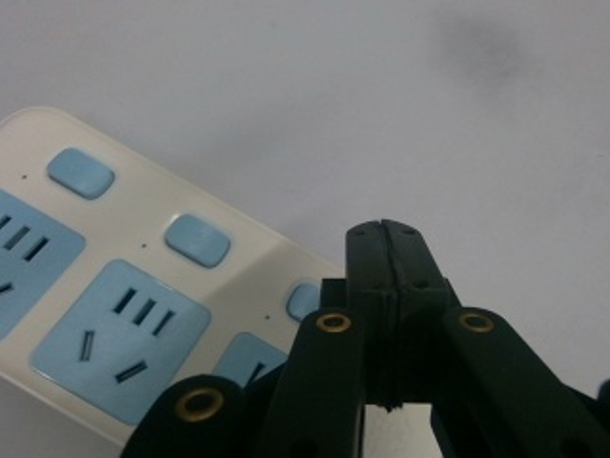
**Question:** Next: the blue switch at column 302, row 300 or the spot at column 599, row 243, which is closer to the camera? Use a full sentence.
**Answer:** For the blue switch at column 302, row 300 versus the spot at column 599, row 243, closer to the camera is the blue switch at column 302, row 300.

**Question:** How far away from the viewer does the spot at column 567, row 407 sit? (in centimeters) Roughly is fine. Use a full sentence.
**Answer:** Relative to the camera, the spot at column 567, row 407 sits at a depth of 5 centimeters.

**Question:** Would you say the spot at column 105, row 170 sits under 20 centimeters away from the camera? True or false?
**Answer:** True.

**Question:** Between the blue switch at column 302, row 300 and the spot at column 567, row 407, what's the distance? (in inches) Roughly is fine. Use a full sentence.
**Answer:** The spot at column 567, row 407 lies at a distance from the blue switch at column 302, row 300 of about 3 inches.

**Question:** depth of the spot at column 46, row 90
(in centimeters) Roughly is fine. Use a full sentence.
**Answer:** Measured from the camera, the spot at column 46, row 90 is 18 centimeters away.

